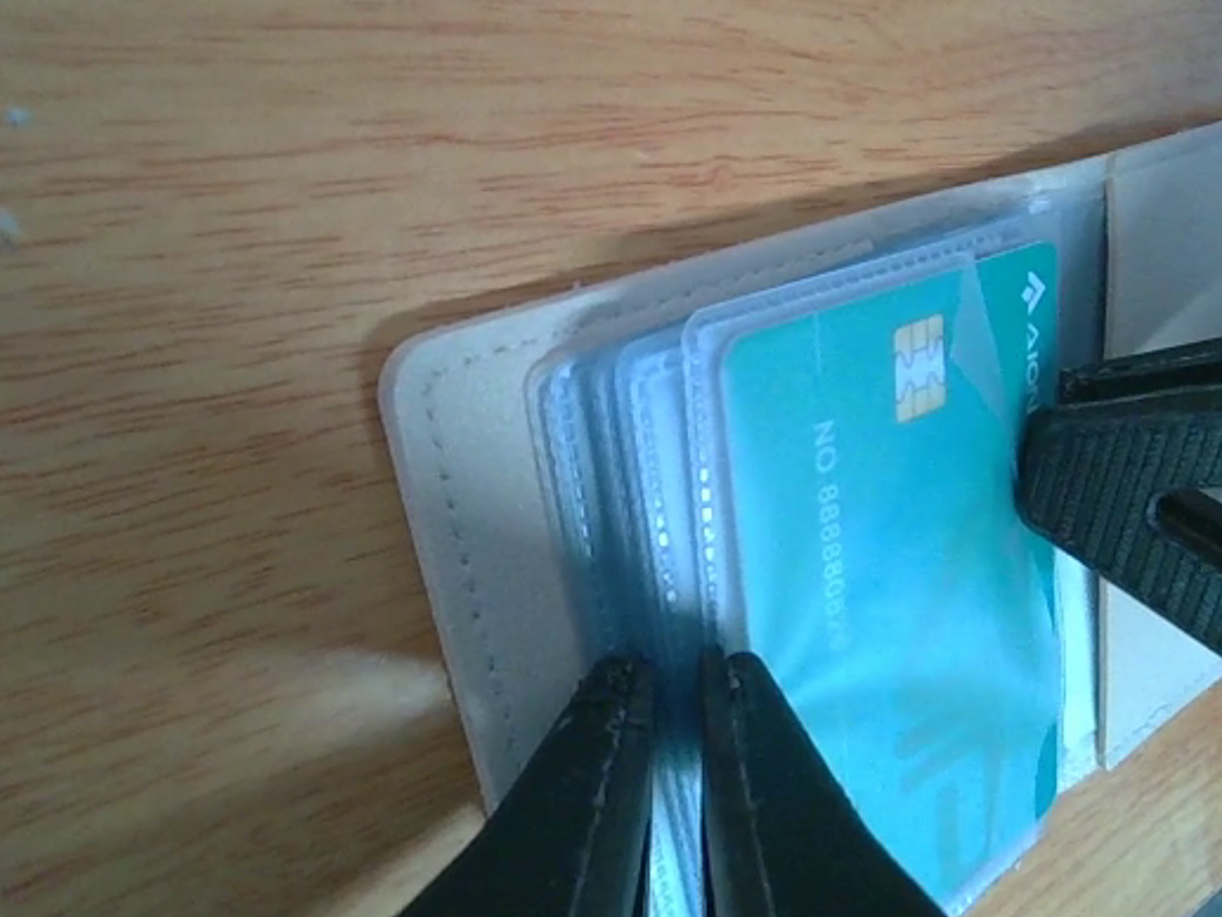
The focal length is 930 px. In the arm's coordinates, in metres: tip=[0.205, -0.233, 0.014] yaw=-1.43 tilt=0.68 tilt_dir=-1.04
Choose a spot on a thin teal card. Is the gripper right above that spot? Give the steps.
Thin teal card: at (897, 580)
Where the gripper would land: (677, 706)
Gap right in the picture ≈ 0.029 m
Gap up in the picture ≈ 0.008 m
Picture right, in the arm's axes = (cos(yaw), sin(yaw)) = (cos(-1.43), sin(-1.43)) = (0.140, -0.990)
Picture up, in the arm's axes = (-sin(yaw), cos(yaw)) = (0.990, 0.140)
Move = gap right · picture right + gap up · picture up = 0.029 · (0.140, -0.990) + 0.008 · (0.990, 0.140) = (0.012, -0.028) m
Goal = tip + move = (0.205, -0.233) + (0.012, -0.028) = (0.217, -0.261) m
Length of the move = √(0.012² + (-0.028)²) = 0.030 m
Lined up (within 0.02 m)? 0.030 ≥ 0.02, so no
